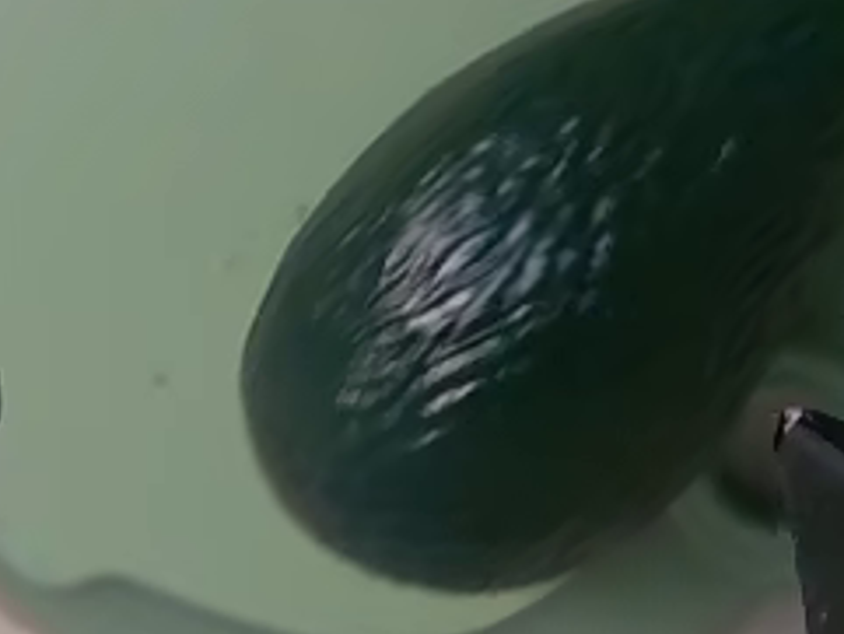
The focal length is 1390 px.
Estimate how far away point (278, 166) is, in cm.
21.9
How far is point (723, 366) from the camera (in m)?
0.15
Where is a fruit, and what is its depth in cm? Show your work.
Location: (520, 327)
Opposite edges: (389, 128), (766, 365)
Apparent size = sqrt((766 - 389)^2 + (365 - 128)^2) = 445 px
Actual size: about 5.0 cm
Depth = focal length * actual size / apparent size = 1390 * 5.0 / 445 = 15.6 cm
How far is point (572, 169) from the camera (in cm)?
14.4
